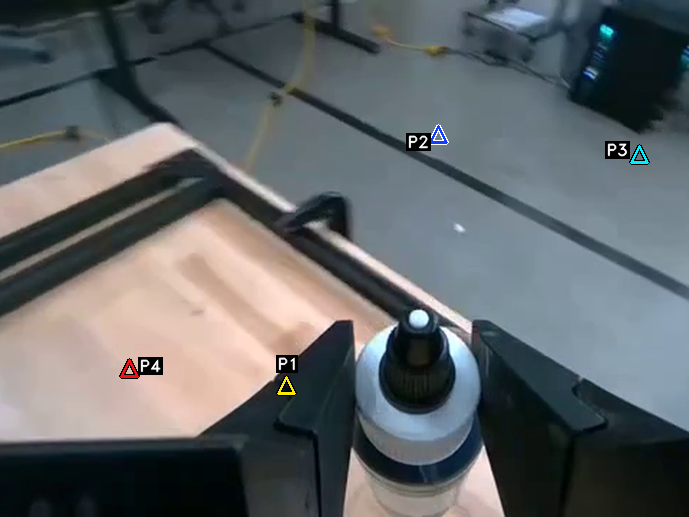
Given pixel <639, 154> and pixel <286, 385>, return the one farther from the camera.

Pixel <639, 154>.

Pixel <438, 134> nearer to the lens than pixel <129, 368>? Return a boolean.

False

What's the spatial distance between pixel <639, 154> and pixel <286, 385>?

Approx. 2.67 m.

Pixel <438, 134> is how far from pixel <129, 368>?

Approx. 2.15 m.

